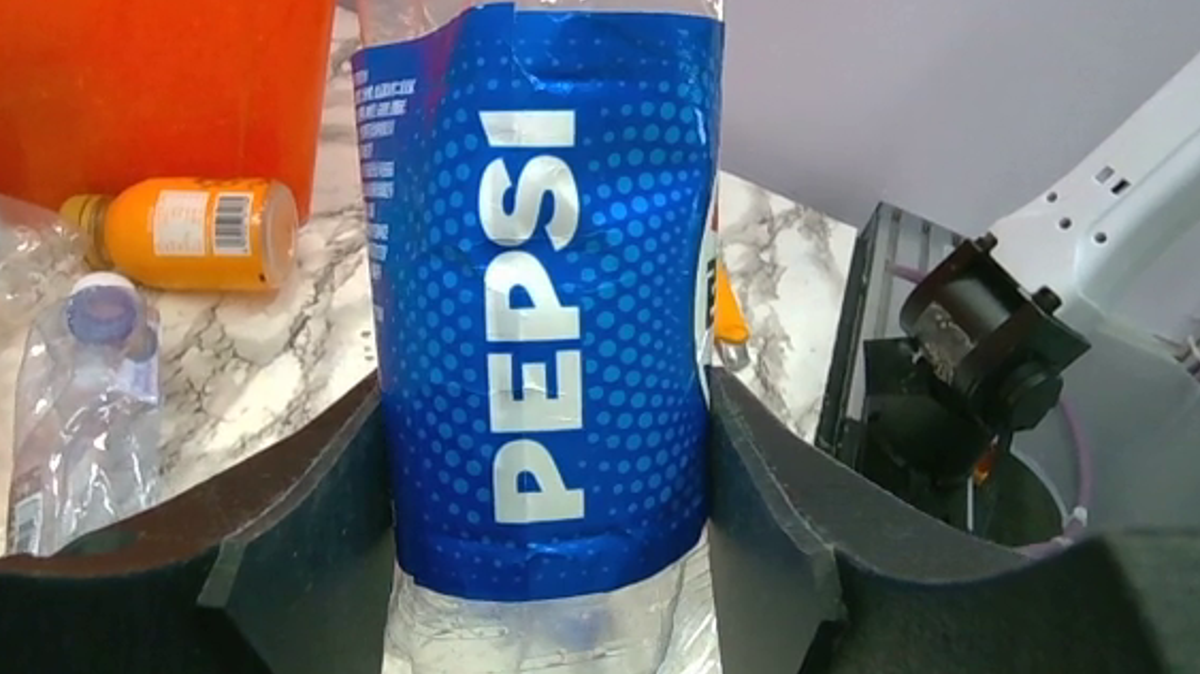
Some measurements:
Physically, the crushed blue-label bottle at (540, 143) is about 8 cm in length.
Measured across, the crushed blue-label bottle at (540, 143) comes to 5 cm.
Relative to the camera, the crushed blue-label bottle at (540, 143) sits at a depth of 10 cm.
